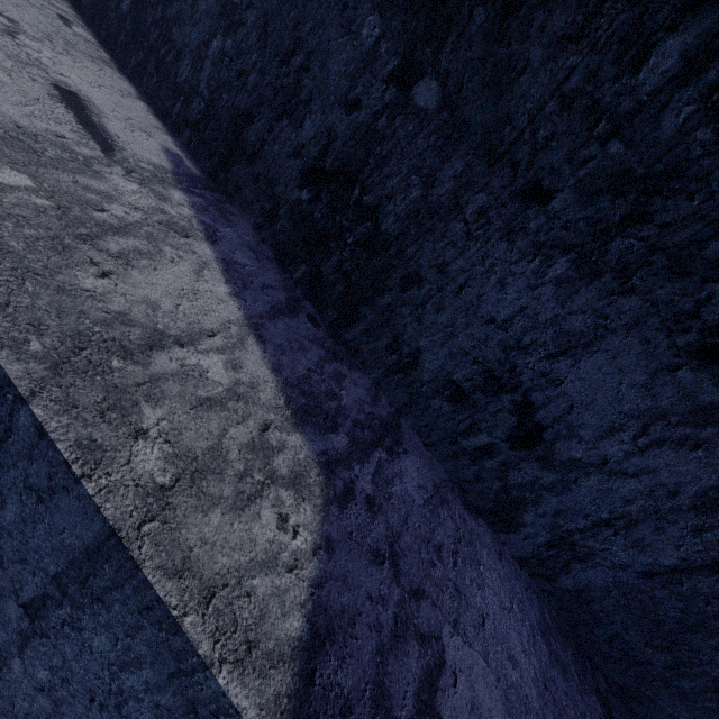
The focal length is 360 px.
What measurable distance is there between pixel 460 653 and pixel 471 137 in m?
3.49

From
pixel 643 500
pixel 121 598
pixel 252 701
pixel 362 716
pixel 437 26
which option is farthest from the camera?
pixel 643 500

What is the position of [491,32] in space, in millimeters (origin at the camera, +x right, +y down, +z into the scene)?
(820, -2034, 2232)

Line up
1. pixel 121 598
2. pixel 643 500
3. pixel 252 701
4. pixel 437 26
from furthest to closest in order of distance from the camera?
pixel 643 500, pixel 437 26, pixel 121 598, pixel 252 701

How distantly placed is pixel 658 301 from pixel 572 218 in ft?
2.58

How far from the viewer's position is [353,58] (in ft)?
9.58

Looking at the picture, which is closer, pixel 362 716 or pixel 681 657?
pixel 362 716

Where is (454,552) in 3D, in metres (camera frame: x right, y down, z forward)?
(0.73, 1.47, 2.75)

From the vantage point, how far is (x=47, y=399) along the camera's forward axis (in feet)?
4.80

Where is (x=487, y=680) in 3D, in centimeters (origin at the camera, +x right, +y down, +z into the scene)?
(78, 196, 219)

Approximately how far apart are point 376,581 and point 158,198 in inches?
125

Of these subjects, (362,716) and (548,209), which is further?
(548,209)

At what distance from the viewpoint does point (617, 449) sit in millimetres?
2783

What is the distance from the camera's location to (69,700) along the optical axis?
76.0 inches

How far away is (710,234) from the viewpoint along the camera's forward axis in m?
2.01

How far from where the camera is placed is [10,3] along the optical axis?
121 inches

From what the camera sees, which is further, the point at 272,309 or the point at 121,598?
the point at 272,309

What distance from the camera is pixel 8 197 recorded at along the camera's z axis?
191 centimetres

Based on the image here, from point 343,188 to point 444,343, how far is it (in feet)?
5.39

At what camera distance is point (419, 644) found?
6.58 ft

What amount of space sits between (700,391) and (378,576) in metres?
2.48

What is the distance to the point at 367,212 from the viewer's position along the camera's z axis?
316 cm

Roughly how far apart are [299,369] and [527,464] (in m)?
2.10
